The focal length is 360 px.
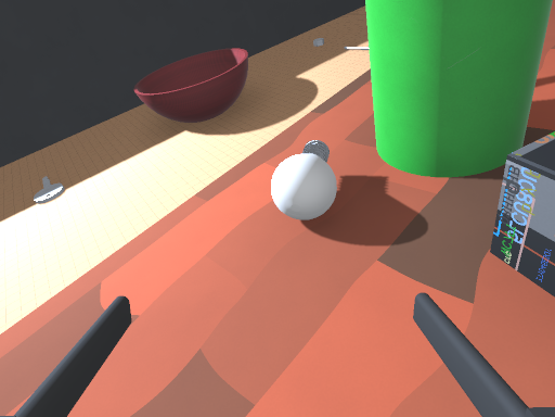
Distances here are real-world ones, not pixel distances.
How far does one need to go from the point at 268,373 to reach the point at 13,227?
26.0 cm

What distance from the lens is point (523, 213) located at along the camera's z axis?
13.3cm

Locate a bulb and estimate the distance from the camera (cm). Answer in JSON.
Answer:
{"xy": [305, 182], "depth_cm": 18.2}

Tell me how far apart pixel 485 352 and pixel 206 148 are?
0.840ft

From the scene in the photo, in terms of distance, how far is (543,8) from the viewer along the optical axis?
0.523 feet

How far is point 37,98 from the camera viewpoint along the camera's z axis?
20.81 inches

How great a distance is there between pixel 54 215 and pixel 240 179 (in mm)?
156

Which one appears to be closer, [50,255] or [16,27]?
[50,255]

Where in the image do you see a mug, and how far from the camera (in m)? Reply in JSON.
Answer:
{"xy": [453, 80], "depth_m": 0.172}

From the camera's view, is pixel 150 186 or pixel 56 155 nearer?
pixel 150 186

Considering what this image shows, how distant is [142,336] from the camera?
169 mm

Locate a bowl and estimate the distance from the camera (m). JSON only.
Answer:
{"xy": [198, 96], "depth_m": 0.322}

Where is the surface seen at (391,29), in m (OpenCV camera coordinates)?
(0.056, -0.088, 0.175)

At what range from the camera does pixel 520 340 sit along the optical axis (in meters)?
0.127

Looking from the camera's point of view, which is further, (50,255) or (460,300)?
(50,255)

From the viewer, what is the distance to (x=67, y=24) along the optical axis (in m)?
0.514

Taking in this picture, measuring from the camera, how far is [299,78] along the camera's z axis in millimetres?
399

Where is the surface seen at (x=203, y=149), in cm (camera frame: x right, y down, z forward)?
(-6.6, -5.2, 31.6)

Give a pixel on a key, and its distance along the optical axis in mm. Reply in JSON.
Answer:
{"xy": [48, 191], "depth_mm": 317}

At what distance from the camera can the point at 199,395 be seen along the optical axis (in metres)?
0.140

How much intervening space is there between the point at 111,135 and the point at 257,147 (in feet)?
0.672
